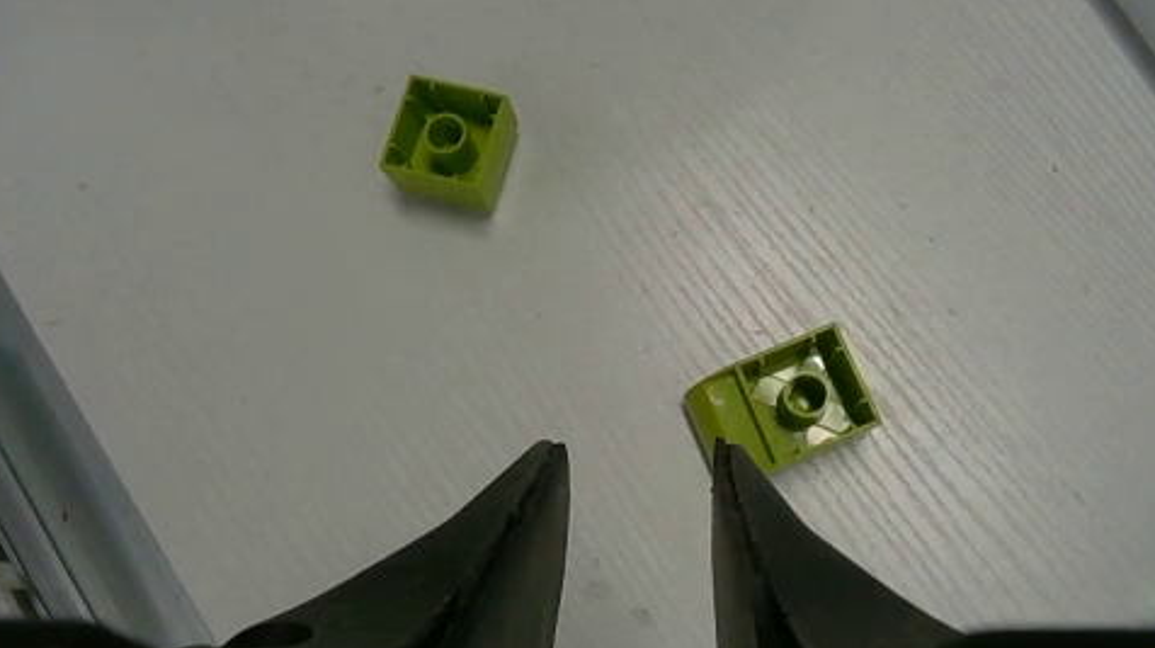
Width of the yellow-green lego at <452, 129> please. Measure in centimetres. 3.6cm
Guess how far the yellow-green lego at <452, 129> is from the lens. Measure in centimetres. 29.3cm
